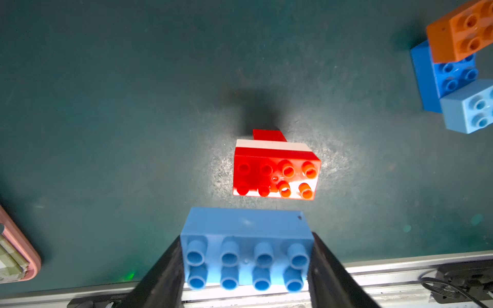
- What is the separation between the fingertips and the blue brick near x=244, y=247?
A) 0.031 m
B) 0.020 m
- B
